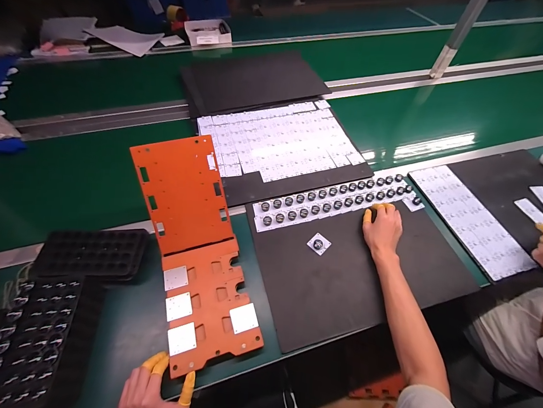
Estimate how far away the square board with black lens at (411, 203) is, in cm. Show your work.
Opposite edges: (401, 200), (424, 207)
Actual size ≈ 7.0 cm
Apparent size = √((424 - 401)² + (207 - 200)²) = 24 px
Focal length ≈ 240 px
Depth = focal length · actual size / apparent size = 240 · 7.0 / 24 = 70.0 cm
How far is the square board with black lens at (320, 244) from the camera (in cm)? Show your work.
Opposite edges: (312, 237), (326, 250)
Actual size ≈ 4.8 cm
Apparent size = √((326 - 312)² + (250 - 237)²) = 19 px
Depth = focal length · actual size / apparent size = 240 · 4.8 / 19 = 60.6 cm
